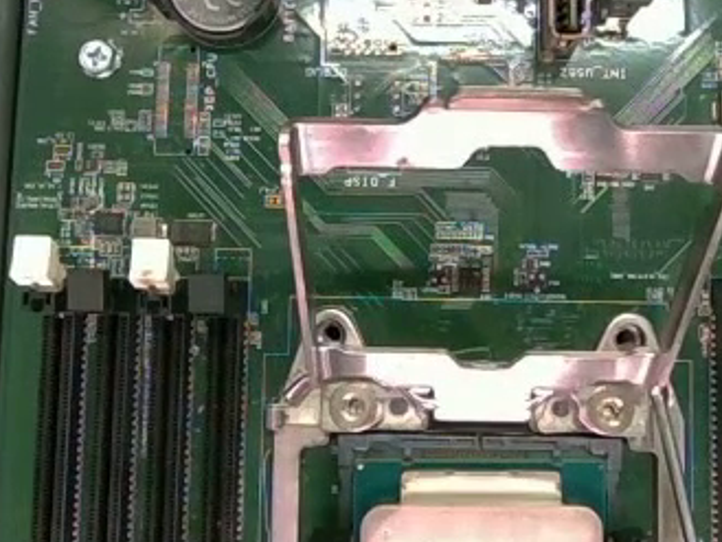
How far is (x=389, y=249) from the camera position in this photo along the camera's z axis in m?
0.165

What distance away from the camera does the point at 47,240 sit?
151 millimetres

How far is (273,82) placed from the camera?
167 millimetres

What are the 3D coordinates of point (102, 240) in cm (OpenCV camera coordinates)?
(-4.9, -0.6, 16.9)

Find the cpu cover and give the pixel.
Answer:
(356,159)

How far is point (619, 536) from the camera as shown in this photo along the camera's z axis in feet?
0.482

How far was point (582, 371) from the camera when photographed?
0.518 feet

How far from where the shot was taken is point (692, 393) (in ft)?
0.523

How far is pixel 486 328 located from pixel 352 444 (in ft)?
0.106

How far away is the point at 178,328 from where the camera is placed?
164 mm

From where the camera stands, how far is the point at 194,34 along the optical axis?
6.52 inches

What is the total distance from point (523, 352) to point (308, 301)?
0.135 feet

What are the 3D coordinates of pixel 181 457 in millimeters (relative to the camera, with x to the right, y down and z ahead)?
(-33, 34, 164)

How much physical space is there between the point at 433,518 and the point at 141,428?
5.6cm

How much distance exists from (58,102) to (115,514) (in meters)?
0.078
